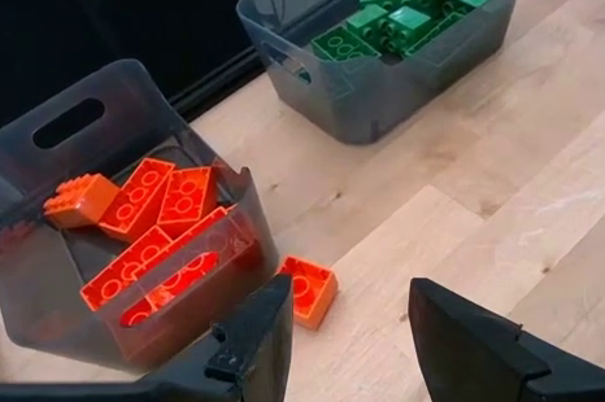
Input: Would a right-to-left scan of this photo reach the green square block seen at x=336, y=46 before the orange block seen at x=131, y=214?
[a] no
[b] yes
Output: [b]
Input: Relative to the orange block seen at x=131, y=214, is a rightward gripper move in the camera view a move away from or toward it?
[a] away from
[b] toward
Output: [a]
Input: If a loop walks image rows from top to bottom, which of the green square block seen at x=336, y=46 or the orange block seen at x=131, y=214 does it hit first?
[a] the orange block
[b] the green square block
Output: [b]
